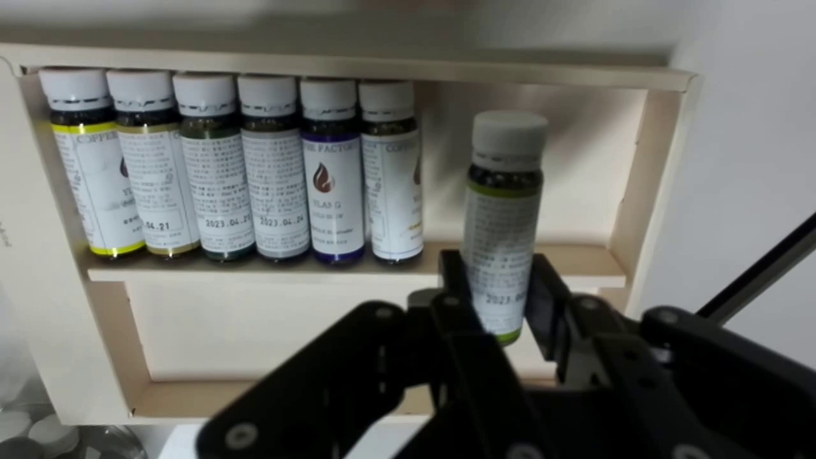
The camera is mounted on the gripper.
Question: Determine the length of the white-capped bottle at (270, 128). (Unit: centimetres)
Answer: 7.8 centimetres.

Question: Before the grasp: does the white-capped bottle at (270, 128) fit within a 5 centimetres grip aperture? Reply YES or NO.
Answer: YES.

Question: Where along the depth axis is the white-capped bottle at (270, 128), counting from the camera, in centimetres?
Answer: 18.2 centimetres.

